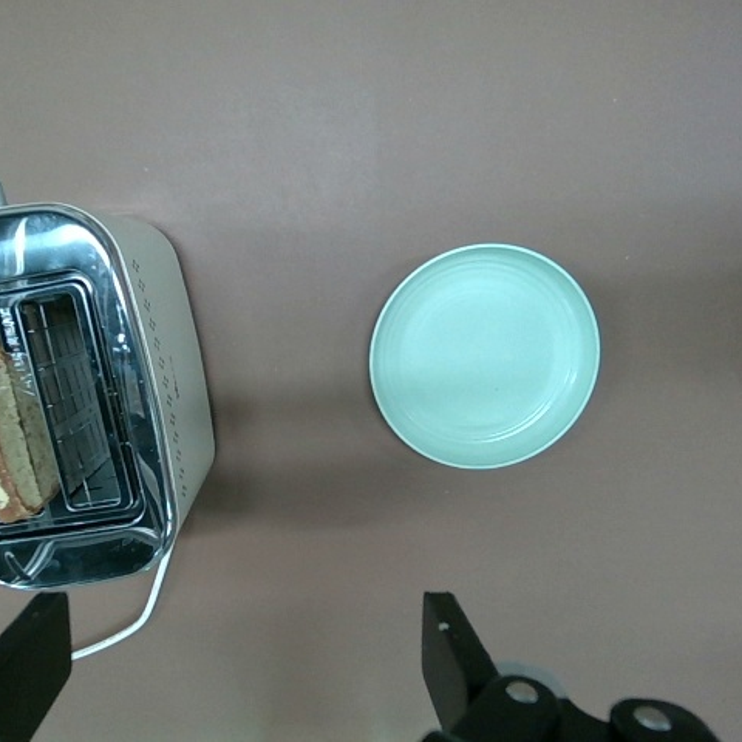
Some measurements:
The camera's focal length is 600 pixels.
1. What lateral correction lines the TCP up with the pale green plate at <486, 343>? Give it in centimetres. Leave out the unit. Use signs: + is right.
18.8
2. Is the toaster at <59, 285> left or right of the gripper, and by how much? Give it in centimetres. Leave out the unit. Count right as positive.
-12.6
3. Tell me the along-axis distance from the gripper's tips to the toaster at <59, 285>. Give it in centimetres. Leave out the unit.
20.4
4. Suppose you drive the end effector forward by 80 cm. Would you still come up short of the pale green plate at <486, 343>?
Nope.
